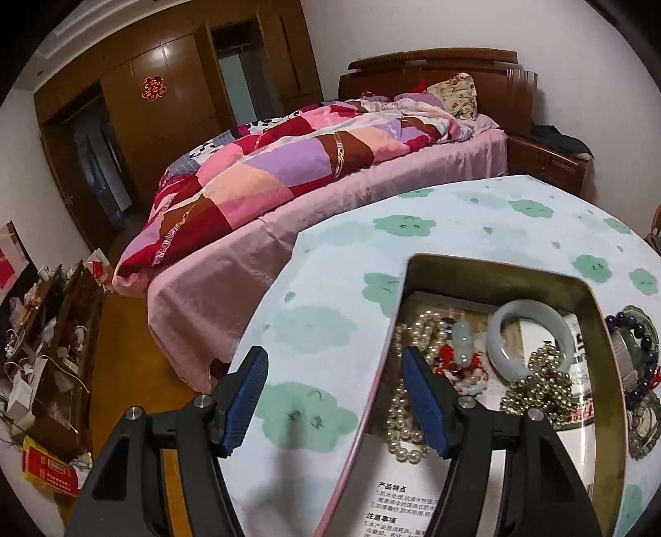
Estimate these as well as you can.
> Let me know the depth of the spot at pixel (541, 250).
About 20.3 cm
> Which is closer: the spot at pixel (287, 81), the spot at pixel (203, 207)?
The spot at pixel (203, 207)
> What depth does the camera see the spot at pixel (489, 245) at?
About 22.3 cm
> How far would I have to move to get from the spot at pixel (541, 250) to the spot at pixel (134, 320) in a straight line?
About 180.2 cm
